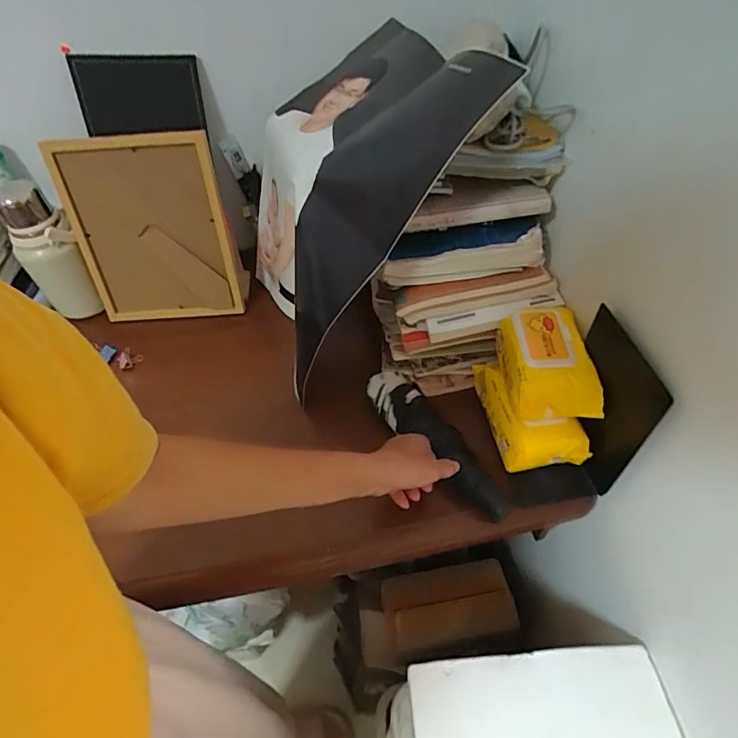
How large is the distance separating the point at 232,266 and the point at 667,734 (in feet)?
2.814

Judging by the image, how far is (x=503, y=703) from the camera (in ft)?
1.743

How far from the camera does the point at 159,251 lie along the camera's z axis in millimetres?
798

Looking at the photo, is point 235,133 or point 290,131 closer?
point 290,131

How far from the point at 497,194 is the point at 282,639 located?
123.8cm

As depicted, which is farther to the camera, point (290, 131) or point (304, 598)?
point (304, 598)

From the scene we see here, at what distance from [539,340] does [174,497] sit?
1.423ft

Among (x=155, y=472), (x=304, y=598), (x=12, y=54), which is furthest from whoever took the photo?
(x=304, y=598)

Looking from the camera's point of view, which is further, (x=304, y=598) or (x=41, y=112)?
(x=304, y=598)

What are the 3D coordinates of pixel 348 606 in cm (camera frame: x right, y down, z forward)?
(-4.7, 55.0, 109.9)

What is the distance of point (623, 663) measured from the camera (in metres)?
0.545

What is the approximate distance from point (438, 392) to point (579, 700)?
1.351ft

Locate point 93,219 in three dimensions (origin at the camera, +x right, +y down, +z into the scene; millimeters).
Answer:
(-433, -233, 770)

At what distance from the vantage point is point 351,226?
0.623m

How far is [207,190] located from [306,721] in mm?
1138

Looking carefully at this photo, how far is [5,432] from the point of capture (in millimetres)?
217

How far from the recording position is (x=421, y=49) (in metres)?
0.621

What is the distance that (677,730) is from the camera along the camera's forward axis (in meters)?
0.496

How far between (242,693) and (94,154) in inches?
29.48

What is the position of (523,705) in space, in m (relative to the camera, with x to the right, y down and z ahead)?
(0.175, 0.380, 0.531)

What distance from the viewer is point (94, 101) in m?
0.748

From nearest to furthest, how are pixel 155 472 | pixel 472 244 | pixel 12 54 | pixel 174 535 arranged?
1. pixel 155 472
2. pixel 174 535
3. pixel 472 244
4. pixel 12 54

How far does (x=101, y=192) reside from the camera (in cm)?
74.4
